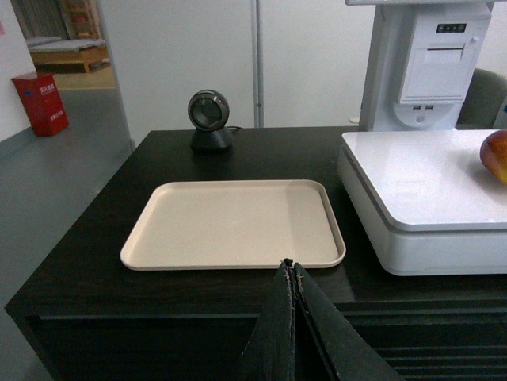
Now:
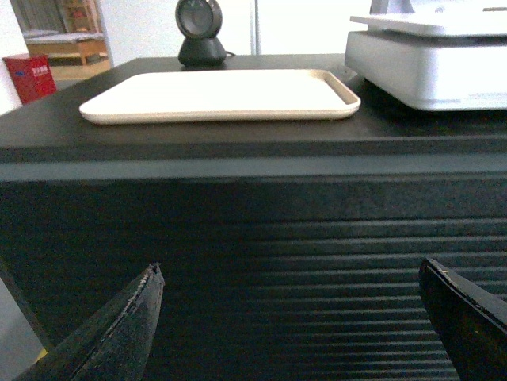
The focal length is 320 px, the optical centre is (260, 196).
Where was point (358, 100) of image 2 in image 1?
[344, 249]
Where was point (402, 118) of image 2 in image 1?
[377, 270]
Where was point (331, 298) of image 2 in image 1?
out of view
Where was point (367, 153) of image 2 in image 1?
[347, 311]
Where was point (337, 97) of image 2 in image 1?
[329, 225]
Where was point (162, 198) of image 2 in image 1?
[188, 337]
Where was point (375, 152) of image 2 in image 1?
[353, 311]
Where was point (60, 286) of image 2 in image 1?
out of view
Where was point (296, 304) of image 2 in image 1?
out of view
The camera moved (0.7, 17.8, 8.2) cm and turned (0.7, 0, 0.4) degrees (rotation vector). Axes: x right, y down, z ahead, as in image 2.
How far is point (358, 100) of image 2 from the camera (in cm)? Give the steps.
Match in image 1: (344, 249)
Lens distortion: small
With the camera's turn undone = (344, 249) rotated by (-0.7, 0, -0.4) degrees = (345, 252)
Shift in y = 252 - 100 = 152 px
Pixels from centre = 252 - 196 = 56 px
Depth = (focal length · move down - pixels from centre · move ahead) / shift = (320 · 17.8 - 56 · 8.2) / 152 = (5696 - 459.2) / 152 = 5236.8 / 152 = 34.5 cm
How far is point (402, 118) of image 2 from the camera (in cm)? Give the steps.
Match in image 1: (377, 270)
Lens distortion: small
With the camera's turn undone = (377, 270) rotated by (-0.7, 0, -0.4) degrees = (378, 273)
Shift in y = 273 - 118 = 155 px
Pixels from centre = 273 - 196 = 77 px
Depth = (focal length · move down - pixels from centre · move ahead) / shift = (320 · 17.8 - 77 · 8.2) / 155 = (5696 - 631.4) / 155 = 5064.6 / 155 = 32.7 cm
